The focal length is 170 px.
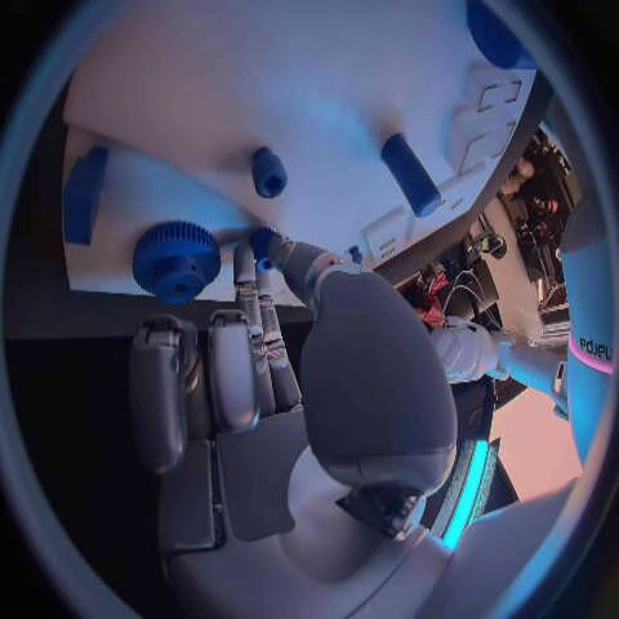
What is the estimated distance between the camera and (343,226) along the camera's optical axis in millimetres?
153

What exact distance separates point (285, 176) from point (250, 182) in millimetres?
25

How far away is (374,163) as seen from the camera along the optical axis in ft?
0.292

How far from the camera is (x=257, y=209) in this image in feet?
0.316

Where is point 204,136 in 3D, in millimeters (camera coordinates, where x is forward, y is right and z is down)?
(48, -38, -54)

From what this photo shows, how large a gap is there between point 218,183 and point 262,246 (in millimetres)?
48

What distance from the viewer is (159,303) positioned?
0.140m

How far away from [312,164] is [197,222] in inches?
2.74

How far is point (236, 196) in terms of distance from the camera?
0.082m

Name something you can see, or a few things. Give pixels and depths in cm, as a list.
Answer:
- blue gear (174,262): 8.6 cm

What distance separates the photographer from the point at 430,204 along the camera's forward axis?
0.222 ft

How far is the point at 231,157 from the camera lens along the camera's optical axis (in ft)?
0.201

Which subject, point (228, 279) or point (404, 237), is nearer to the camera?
point (228, 279)

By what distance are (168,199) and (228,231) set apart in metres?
0.044

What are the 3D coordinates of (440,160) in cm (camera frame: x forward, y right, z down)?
(10.1, 11.7, -10.2)

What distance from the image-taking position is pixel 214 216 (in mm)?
87

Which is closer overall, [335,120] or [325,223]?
[335,120]

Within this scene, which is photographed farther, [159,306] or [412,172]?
[159,306]
